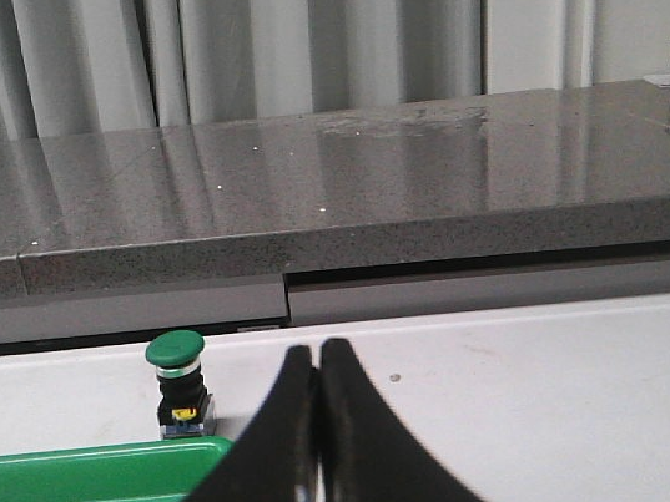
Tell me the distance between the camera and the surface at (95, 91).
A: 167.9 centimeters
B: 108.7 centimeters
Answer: B
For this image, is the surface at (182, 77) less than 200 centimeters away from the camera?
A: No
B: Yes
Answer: B
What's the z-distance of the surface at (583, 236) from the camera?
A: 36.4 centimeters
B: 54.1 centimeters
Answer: B
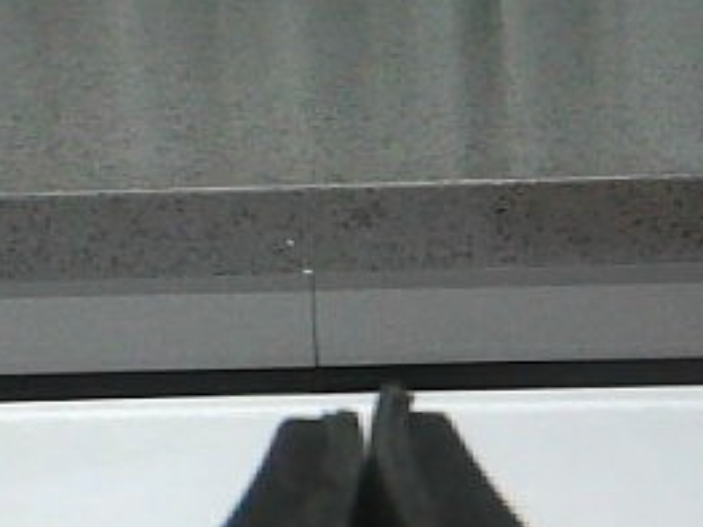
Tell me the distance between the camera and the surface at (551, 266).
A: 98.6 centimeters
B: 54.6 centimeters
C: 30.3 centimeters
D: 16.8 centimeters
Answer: B
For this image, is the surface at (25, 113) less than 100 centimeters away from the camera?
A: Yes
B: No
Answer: A
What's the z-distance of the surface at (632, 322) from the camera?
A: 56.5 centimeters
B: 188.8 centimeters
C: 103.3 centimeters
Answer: A
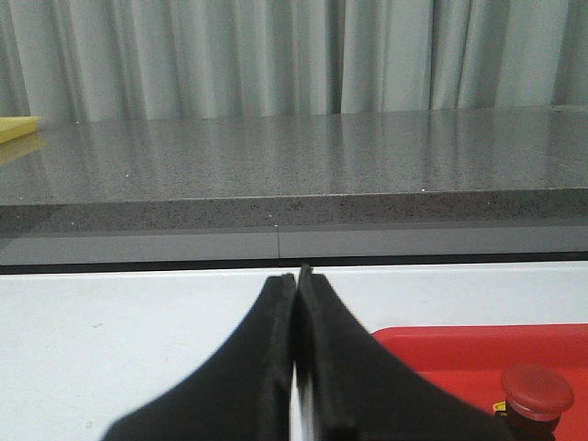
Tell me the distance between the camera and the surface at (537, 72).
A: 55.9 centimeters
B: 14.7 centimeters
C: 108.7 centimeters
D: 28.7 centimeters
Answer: C
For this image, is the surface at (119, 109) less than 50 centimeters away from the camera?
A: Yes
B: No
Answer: B
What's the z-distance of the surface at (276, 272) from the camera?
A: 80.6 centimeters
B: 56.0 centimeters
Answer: B
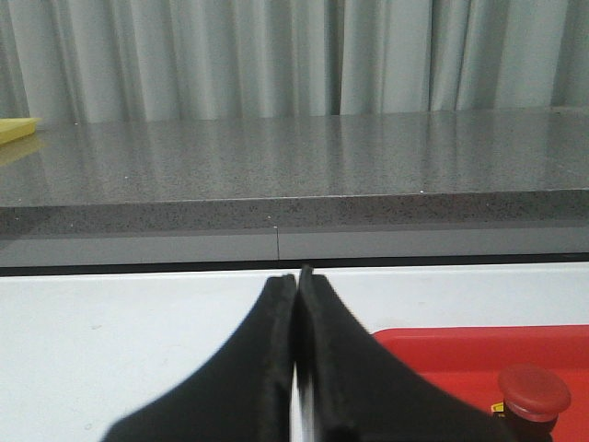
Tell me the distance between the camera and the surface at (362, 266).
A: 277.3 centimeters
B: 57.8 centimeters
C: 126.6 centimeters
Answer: B
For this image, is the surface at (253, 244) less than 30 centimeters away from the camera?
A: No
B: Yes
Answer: A
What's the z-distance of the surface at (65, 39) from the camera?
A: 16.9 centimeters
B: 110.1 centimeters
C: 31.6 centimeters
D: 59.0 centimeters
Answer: B
